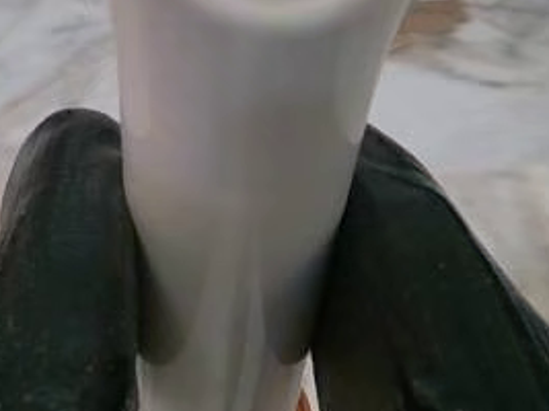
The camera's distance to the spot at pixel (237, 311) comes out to 8.2 centimetres.
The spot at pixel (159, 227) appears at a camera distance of 7.4 centimetres.
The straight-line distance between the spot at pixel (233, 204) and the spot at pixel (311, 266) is 1.3 centimetres.
